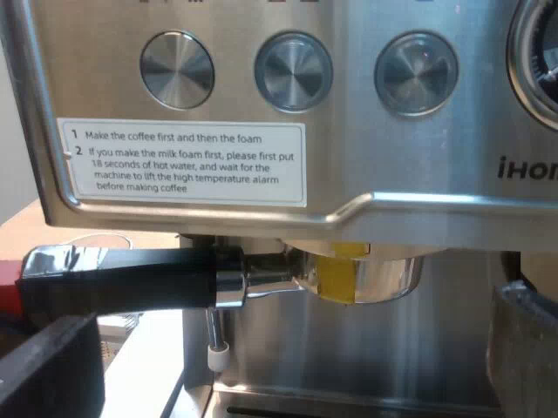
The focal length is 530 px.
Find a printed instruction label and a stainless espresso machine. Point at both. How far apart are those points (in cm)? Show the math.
Printed instruction label: at (218, 163), depth: about 15.2 cm
Stainless espresso machine: at (364, 144), depth: about 14.4 cm
Gap across the image: about 4.1 cm
Depth gap = 15.2 - 14.4 = 0.8 cm
Total distance = sqrt(gap across the image^2 + depth gap^2) = sqrt(4.1^2 + 0.8^2) = 4.2 cm
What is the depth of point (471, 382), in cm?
30.7
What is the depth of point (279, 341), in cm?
31.3
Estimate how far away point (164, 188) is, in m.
0.159
